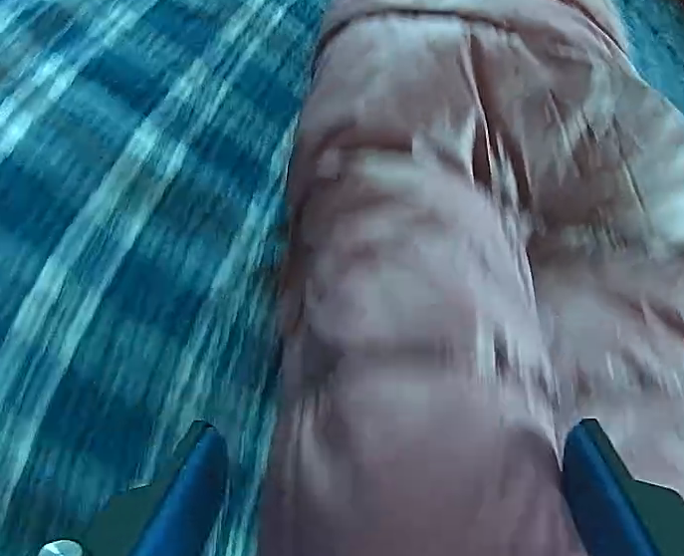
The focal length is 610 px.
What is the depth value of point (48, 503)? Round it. 11 centimeters
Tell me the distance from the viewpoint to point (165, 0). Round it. 19 centimeters
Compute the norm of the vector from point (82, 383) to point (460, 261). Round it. 9 centimeters
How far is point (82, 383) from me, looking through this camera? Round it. 13 centimeters
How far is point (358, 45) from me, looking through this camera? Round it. 16 centimeters
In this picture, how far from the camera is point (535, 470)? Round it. 11 centimeters
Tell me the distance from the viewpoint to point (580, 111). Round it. 16 centimeters
